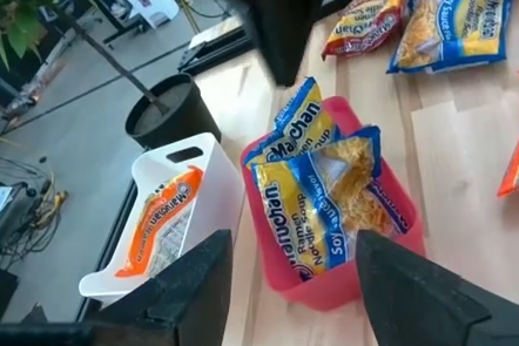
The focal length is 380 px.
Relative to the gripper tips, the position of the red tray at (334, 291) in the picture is lower.
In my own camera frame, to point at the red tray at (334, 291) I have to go down.
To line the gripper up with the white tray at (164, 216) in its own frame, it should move 11 centimeters left and 11 centimeters down.
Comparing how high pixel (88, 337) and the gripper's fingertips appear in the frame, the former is lower.
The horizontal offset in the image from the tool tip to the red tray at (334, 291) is 5 centimeters right.
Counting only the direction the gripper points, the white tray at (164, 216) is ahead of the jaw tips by 26 centimeters.
